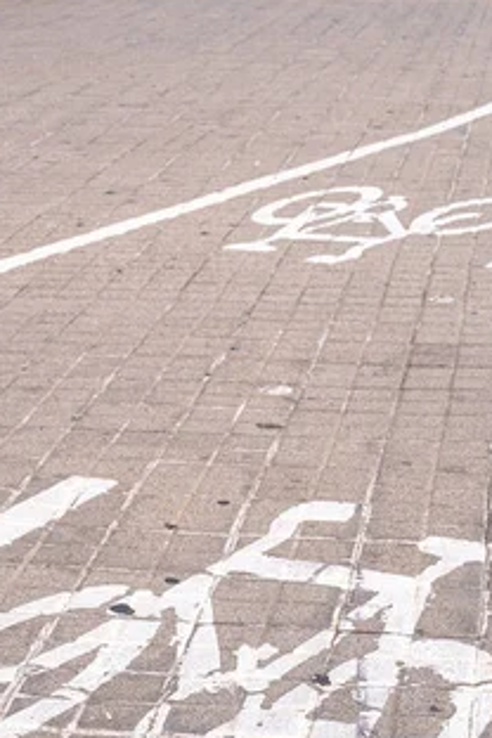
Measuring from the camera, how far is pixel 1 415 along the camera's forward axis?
23.0 feet

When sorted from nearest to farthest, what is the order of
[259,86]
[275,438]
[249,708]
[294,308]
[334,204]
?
[249,708]
[275,438]
[294,308]
[334,204]
[259,86]

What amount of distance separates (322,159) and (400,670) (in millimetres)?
7294

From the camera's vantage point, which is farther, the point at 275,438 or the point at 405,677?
the point at 275,438

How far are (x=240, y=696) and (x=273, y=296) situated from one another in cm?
411

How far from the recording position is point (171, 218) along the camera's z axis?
33.9 ft

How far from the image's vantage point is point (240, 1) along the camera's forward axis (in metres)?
22.1

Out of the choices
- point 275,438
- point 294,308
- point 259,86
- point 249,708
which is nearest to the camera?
point 249,708

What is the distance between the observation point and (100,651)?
197 inches

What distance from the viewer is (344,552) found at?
565cm

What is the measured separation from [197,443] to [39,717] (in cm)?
213

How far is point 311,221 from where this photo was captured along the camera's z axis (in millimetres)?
10234

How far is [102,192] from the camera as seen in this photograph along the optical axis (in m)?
11.0

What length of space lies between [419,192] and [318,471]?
478 cm

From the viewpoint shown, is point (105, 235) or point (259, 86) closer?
point (105, 235)

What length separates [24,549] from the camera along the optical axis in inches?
224

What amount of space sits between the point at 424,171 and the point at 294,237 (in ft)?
6.06

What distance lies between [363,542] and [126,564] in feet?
2.16

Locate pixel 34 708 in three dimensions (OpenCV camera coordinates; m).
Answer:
(-0.48, 0.76, 4.68)

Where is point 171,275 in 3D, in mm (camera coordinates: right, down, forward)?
(-327, -410, 9122)

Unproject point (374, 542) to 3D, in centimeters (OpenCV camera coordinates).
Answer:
(35, 48, 572)

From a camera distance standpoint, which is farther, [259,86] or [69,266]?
[259,86]

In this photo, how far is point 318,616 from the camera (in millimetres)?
5203
